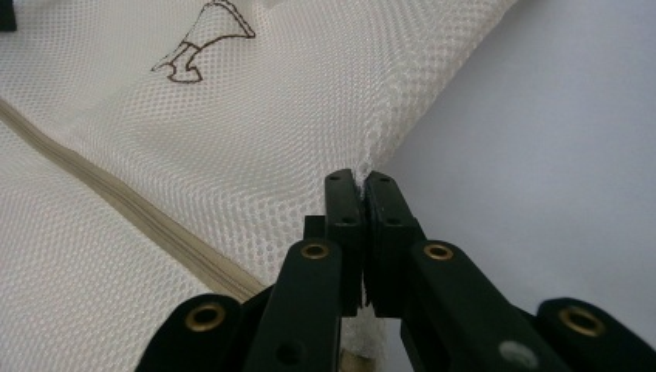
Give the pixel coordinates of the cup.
I don't see the cup anywhere in the frame.
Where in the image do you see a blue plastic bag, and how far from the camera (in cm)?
There isn't a blue plastic bag in this view.
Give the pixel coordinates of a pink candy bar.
This image doesn't seem to have a pink candy bar in it.
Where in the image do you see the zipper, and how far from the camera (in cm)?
(x=116, y=205), 18.1 centimeters
